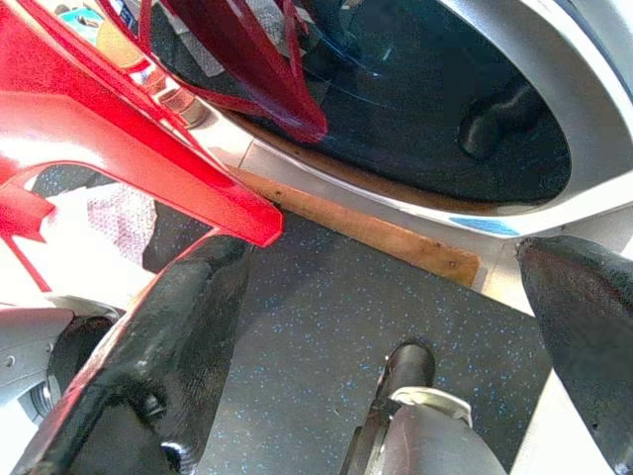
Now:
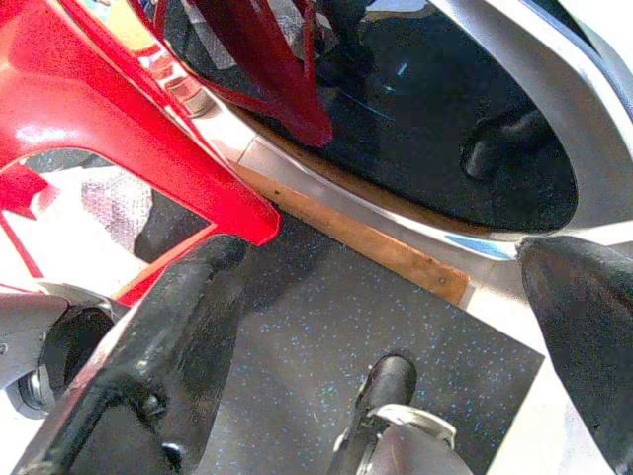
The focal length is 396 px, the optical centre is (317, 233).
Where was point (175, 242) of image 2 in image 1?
[181, 250]
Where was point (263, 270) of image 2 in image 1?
[271, 271]
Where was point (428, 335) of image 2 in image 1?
[443, 320]
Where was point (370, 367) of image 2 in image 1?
[387, 358]
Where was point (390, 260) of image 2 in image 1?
[397, 249]
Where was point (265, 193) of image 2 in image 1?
[266, 194]
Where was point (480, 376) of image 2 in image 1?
[500, 357]
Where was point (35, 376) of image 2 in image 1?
[46, 387]
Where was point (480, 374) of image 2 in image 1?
[500, 355]
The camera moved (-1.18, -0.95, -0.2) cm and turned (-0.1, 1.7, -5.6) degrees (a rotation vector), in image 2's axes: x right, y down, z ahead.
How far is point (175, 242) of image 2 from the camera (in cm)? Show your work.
Same point in image 1: (181, 250)
Lens distortion: small
Without the rotation = (181, 250) rotated by (0.1, -1.7, 5.6) degrees = (167, 235)
Shift in x = 167 - 175 = -8 px, too small to triangulate
Estimated depth ≈ 68.1 cm
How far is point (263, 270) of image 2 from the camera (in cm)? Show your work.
Same point in image 1: (271, 271)
Lens distortion: small
Without the rotation = (271, 271) rotated by (0.1, -1.7, 5.6) degrees = (256, 265)
Shift in x = 256 - 263 = -7 px, too small to triangulate
Estimated depth ≈ 64.6 cm
